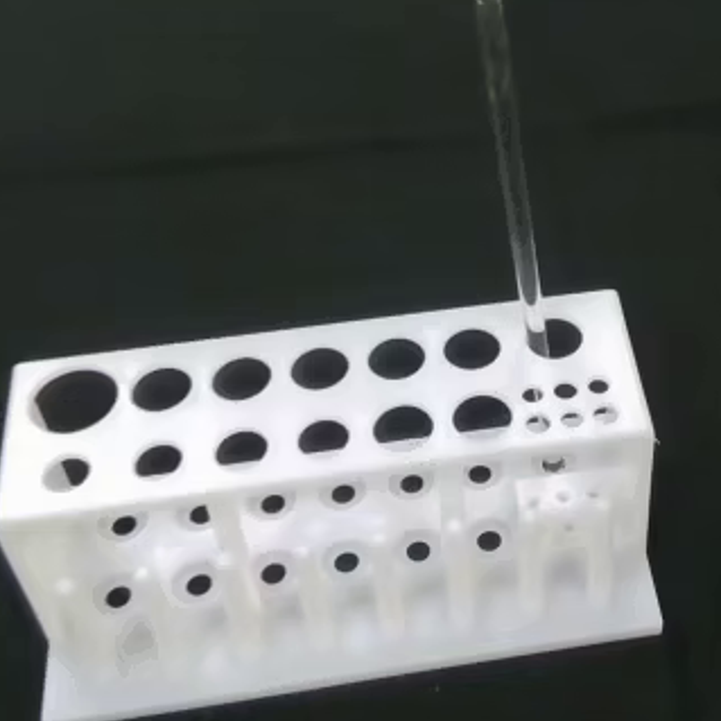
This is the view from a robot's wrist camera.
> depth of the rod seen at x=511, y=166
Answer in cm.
~45.9 centimeters
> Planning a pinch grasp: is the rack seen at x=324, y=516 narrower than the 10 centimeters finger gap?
no
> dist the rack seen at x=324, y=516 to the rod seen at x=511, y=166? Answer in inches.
~6.0 inches
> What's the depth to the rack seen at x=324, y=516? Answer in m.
~0.508 meters
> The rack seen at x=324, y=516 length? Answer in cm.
~22.9 centimeters
